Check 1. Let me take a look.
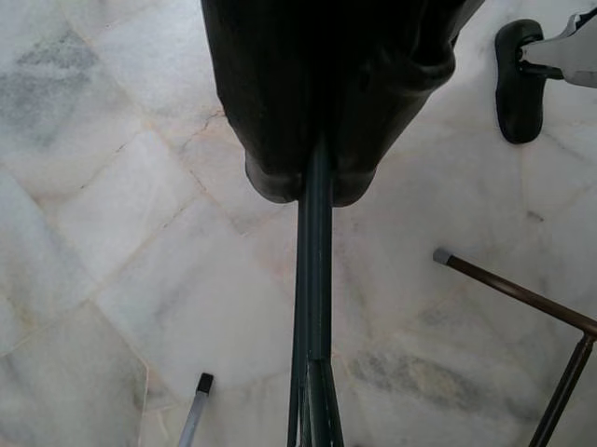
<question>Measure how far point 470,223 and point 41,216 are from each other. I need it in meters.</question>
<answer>Approx. 0.750 meters.</answer>
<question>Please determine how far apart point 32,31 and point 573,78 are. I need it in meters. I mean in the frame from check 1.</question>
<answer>Approx. 0.818 meters.</answer>
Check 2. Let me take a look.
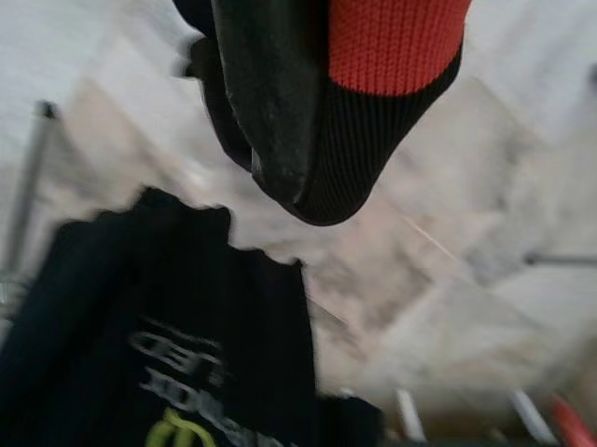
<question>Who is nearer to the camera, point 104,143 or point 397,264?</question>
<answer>Point 104,143.</answer>
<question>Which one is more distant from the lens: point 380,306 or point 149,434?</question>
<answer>Point 380,306.</answer>
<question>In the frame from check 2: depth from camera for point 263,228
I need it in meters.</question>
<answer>Approx. 0.866 meters.</answer>
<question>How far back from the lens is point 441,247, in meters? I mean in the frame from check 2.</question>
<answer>Approx. 0.915 meters.</answer>
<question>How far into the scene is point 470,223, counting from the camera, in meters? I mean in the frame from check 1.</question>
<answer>Approx. 0.636 meters.</answer>
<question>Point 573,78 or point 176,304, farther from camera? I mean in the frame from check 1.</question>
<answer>Point 176,304.</answer>
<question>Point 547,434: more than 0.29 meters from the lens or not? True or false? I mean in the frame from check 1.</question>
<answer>True.</answer>
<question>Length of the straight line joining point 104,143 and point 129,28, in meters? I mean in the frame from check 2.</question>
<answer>Approx. 0.237 meters.</answer>
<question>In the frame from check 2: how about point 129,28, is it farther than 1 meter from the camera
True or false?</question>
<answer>False.</answer>
